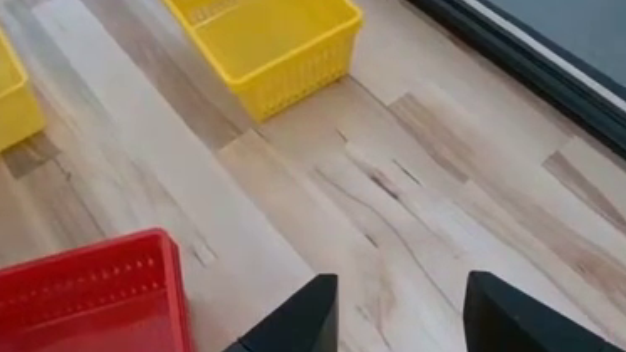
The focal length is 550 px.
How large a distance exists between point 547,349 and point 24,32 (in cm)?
58.4

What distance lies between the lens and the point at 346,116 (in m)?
0.441

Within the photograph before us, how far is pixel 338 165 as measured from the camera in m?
0.417

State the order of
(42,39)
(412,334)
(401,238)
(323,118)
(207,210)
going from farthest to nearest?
(42,39) > (323,118) > (207,210) > (401,238) > (412,334)

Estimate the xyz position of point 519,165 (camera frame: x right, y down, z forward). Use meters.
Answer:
(0.154, -0.008, 0.397)

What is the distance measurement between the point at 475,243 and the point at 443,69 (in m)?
0.161

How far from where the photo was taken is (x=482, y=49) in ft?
1.504

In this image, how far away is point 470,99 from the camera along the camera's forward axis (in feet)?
1.430

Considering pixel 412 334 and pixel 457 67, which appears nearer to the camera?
pixel 412 334

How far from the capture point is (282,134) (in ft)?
1.440

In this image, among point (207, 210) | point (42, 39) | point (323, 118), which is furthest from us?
point (42, 39)

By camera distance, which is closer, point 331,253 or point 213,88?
point 331,253

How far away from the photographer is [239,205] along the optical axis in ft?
1.340

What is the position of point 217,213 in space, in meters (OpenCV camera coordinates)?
(-0.069, 0.028, 0.406)

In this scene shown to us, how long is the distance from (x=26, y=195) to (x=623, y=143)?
0.454 metres

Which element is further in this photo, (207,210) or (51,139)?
(51,139)

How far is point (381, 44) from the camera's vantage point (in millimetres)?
479

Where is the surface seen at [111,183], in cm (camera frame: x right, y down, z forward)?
(-15.4, 0.6, 43.3)

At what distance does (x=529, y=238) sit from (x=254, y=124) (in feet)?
0.749

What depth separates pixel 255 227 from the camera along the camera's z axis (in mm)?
396

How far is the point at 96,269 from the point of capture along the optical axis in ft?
1.085

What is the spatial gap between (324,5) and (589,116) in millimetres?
223

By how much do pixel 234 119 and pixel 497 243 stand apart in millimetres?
228
